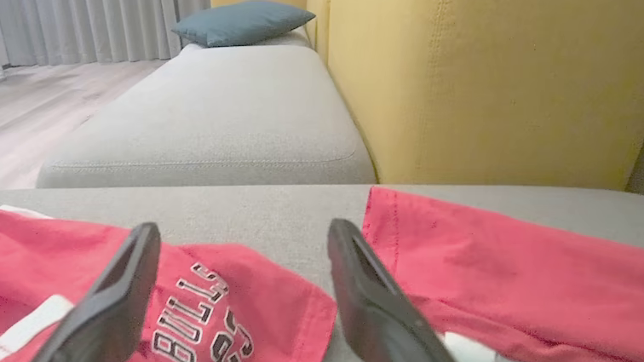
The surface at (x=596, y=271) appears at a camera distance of 28.4 centimeters.
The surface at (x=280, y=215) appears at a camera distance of 39.2 centimeters.
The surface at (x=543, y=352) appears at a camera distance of 22.7 centimeters.
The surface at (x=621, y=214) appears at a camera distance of 46.6 centimeters.
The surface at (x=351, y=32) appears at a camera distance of 104.1 centimeters.
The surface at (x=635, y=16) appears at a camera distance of 53.2 centimeters.
